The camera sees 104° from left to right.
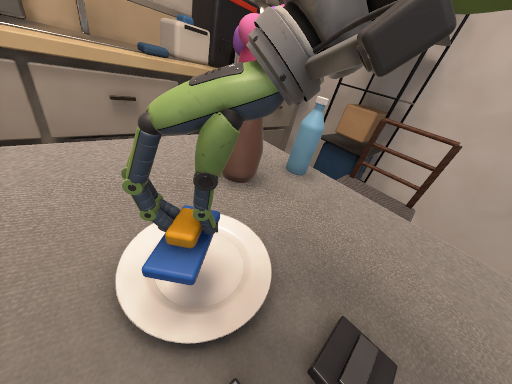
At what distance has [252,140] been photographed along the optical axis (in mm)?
486

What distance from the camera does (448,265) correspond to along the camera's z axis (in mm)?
463

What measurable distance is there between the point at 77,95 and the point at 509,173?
276.6 centimetres

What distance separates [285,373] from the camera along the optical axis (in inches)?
9.04

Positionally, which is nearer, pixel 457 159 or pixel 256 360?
pixel 256 360

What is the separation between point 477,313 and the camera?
36.7cm

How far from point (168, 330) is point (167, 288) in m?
0.058

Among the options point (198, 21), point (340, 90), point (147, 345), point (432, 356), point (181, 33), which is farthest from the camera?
point (340, 90)

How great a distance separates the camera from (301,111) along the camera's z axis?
2.474 meters

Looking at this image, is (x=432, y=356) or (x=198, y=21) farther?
(x=198, y=21)

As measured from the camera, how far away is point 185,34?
4.003 feet

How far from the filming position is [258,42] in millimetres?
128

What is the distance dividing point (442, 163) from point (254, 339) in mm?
1425

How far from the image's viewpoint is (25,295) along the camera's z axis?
0.766 feet

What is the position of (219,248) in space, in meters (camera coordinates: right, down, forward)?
(-0.063, 0.097, 0.347)

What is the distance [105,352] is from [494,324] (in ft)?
1.966

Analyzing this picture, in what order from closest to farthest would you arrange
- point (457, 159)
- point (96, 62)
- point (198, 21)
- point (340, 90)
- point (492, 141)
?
1. point (96, 62)
2. point (198, 21)
3. point (492, 141)
4. point (457, 159)
5. point (340, 90)

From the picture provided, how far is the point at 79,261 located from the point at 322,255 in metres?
0.395

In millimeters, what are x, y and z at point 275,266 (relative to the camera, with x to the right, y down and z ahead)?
(34, 129, 349)

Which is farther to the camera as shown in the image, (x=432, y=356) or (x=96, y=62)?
(x=96, y=62)

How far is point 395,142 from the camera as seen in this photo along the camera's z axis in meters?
1.896

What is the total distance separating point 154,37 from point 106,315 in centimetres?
193.4

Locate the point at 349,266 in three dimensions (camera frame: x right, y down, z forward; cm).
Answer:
(18.1, 14.4, 38.9)
